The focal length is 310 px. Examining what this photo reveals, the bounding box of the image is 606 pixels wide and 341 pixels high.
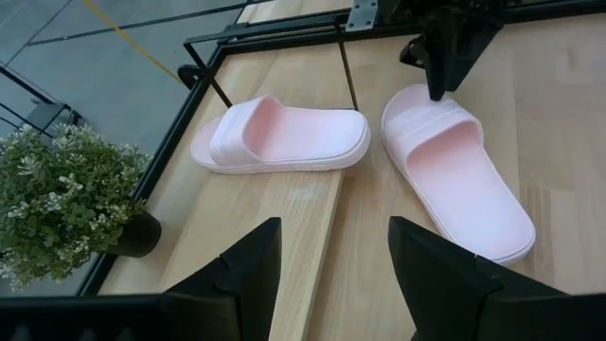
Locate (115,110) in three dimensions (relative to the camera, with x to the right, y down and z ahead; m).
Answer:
(-1.406, -0.468, 2.251)

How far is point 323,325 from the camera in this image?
0.330 metres

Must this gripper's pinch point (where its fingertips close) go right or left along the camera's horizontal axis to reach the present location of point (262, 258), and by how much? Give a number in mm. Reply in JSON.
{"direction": "left", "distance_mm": 21}

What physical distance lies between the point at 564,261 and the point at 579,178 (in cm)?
9.7

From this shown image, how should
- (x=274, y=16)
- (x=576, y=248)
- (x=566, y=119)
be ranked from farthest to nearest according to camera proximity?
(x=274, y=16) > (x=566, y=119) > (x=576, y=248)

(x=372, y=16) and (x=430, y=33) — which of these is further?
(x=372, y=16)

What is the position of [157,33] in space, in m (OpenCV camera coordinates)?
(-1.312, -1.239, 2.691)

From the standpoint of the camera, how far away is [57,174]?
0.314 metres

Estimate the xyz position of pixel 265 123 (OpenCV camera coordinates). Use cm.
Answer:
(-5.0, -6.2, 38.5)

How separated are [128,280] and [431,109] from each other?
479 millimetres

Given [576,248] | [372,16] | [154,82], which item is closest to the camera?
[576,248]

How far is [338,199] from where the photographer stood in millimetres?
404

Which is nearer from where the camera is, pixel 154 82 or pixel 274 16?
pixel 274 16

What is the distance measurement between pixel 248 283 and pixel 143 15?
3711 mm

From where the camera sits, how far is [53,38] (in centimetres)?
331.7

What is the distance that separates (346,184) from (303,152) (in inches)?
3.26

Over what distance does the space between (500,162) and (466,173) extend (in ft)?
0.196

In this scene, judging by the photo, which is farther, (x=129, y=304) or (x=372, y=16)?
(x=372, y=16)

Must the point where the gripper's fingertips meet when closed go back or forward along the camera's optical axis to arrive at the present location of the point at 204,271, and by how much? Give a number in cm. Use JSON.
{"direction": "back", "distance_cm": 4.3}

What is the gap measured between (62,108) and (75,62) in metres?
0.877

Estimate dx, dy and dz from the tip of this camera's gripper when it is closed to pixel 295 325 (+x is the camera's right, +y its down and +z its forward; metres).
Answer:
(-0.020, 0.129, 0.187)

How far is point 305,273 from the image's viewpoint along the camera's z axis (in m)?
0.323

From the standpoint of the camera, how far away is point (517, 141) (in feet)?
1.209

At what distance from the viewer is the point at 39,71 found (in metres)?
3.063

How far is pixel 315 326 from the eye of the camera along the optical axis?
0.332 metres

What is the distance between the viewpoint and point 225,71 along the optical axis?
653 millimetres

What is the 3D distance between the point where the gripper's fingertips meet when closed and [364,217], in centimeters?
28.2
